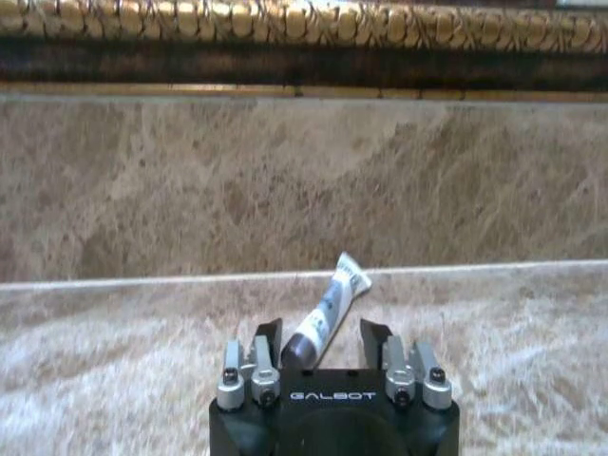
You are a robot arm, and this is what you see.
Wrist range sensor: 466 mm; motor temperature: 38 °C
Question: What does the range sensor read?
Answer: 466 mm

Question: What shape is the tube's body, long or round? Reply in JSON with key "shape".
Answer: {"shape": "long"}

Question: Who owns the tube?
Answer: Can't tell from the photo.

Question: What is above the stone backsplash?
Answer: An ornate gold-coloured frame edge.

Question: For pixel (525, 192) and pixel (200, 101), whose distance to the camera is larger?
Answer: Probably pixel (525, 192).

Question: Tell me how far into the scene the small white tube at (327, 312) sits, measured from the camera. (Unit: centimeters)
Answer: Close to 22.1 cm.

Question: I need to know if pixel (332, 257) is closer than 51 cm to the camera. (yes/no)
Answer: Yes.

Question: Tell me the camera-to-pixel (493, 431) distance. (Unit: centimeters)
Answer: It's about 17.6 cm away.

